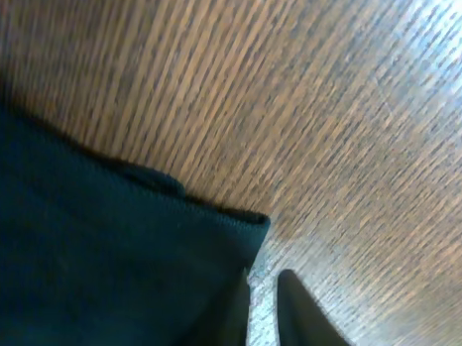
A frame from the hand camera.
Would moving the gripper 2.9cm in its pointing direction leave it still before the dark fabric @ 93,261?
No
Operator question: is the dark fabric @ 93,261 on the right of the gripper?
No
